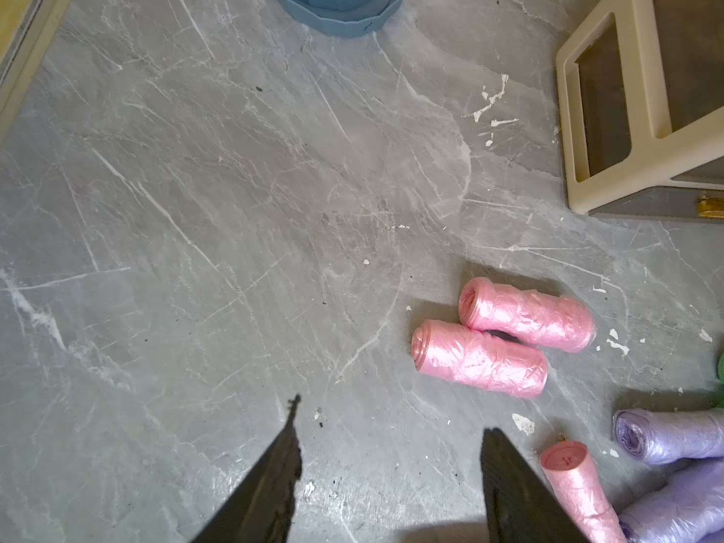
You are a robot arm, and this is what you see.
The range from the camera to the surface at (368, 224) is 28 centimeters.
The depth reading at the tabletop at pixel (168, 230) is 26 centimeters.
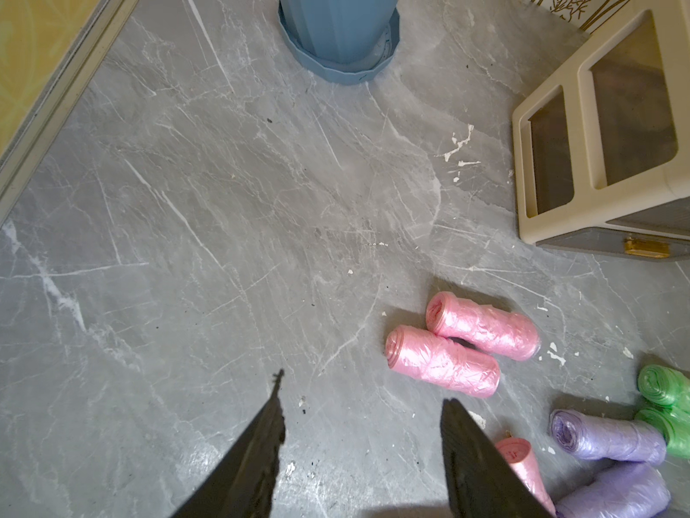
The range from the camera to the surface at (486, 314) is 26 centimeters.
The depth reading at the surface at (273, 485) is 9 centimeters.
